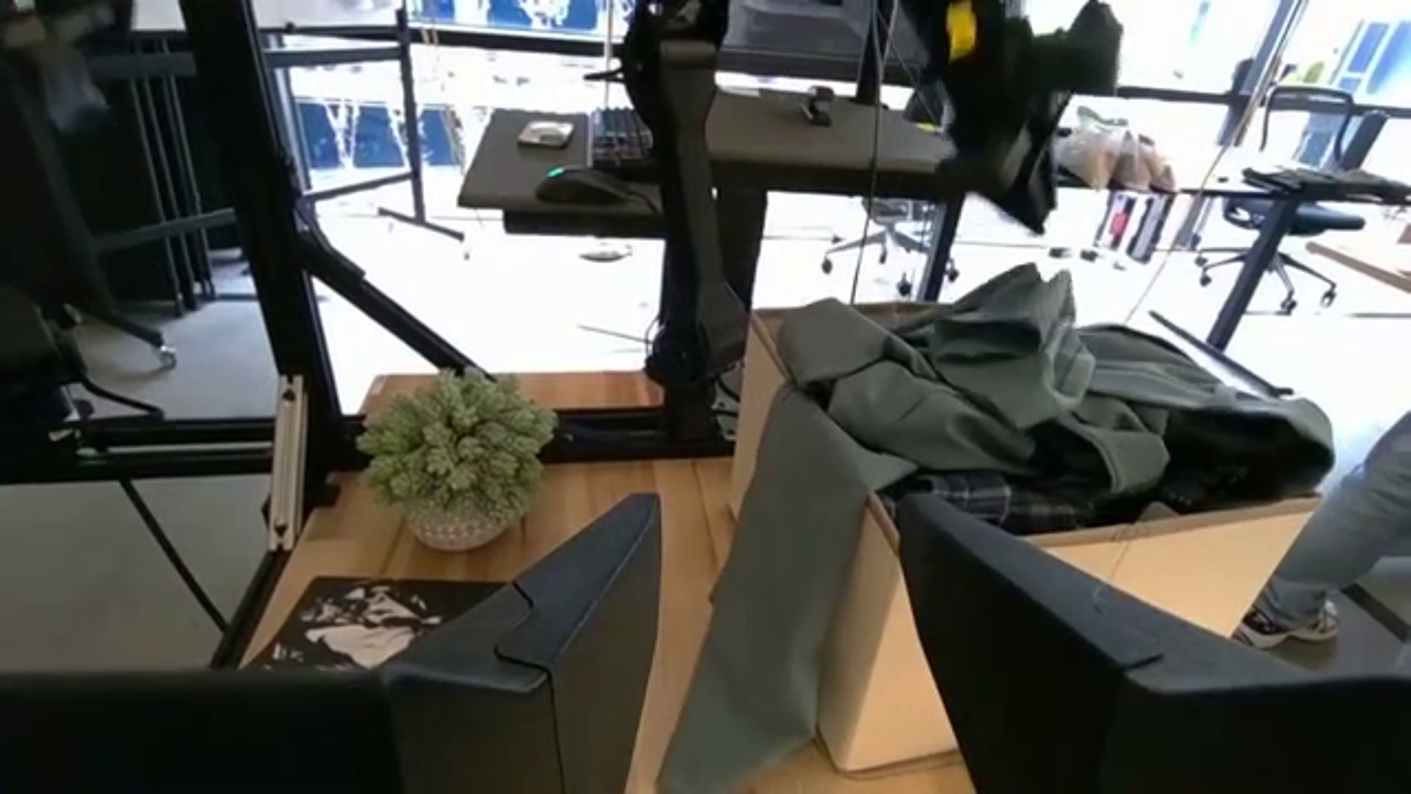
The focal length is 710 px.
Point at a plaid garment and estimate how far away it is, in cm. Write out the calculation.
Position in the image: (1026, 510)
Endpoints: (898, 484), (1091, 518)
Size in pixels = √((1091 - 898)² + (518 - 484)²) = 196 px
Physical size ≈ 11.2 cm
Distance = focal length × physical size / size in pixels = 710 × 11.2 / 196 = 40.6 cm
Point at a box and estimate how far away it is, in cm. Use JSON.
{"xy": [1193, 563], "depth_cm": 43.2}
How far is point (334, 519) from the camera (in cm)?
65.4
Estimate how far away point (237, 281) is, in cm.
292.1
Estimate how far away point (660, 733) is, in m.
0.493
